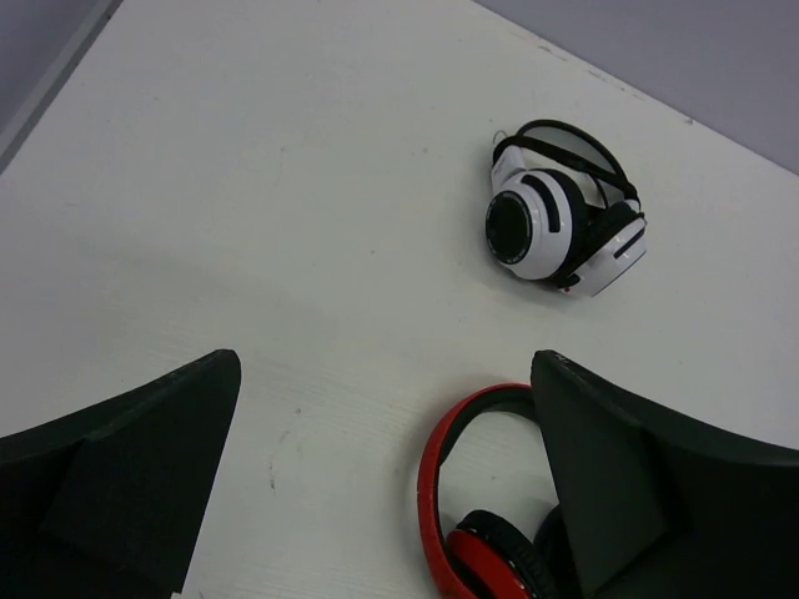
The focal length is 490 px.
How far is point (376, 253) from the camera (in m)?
0.431
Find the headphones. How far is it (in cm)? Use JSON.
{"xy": [547, 236], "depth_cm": 39.6}
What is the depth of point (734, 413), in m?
0.506
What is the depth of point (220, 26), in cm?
44.5
